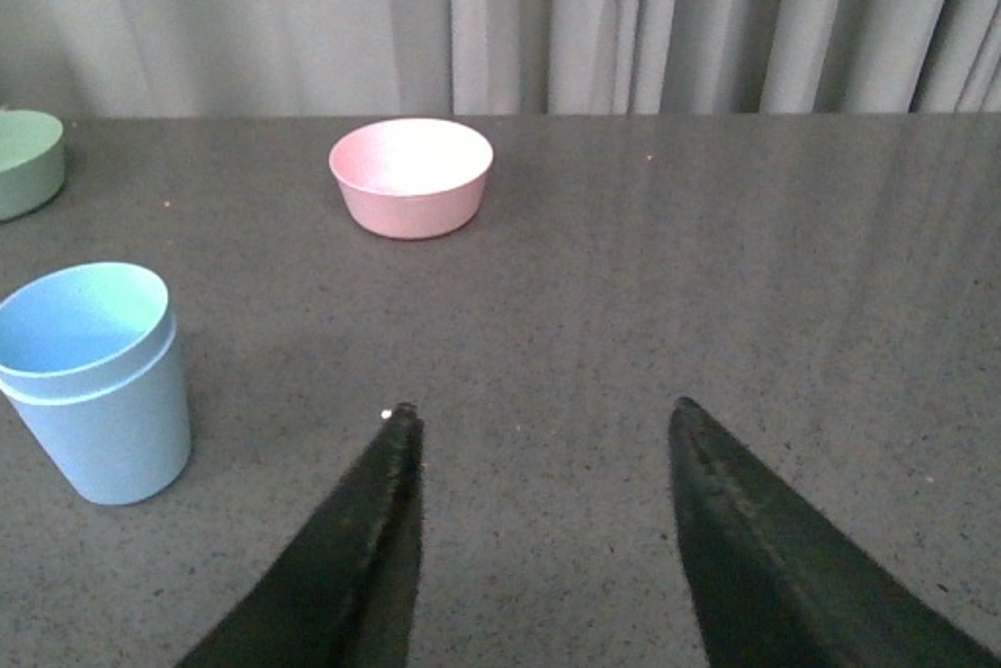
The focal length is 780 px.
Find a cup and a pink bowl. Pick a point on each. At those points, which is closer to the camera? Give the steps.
Cup: at (82, 345), depth ≈ 38.0 cm
Pink bowl: at (411, 174), depth ≈ 62.9 cm
Comparison: 38.0 < 62.9
Answer: cup
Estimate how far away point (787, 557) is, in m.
0.070
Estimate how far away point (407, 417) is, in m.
0.093
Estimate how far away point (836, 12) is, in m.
0.687
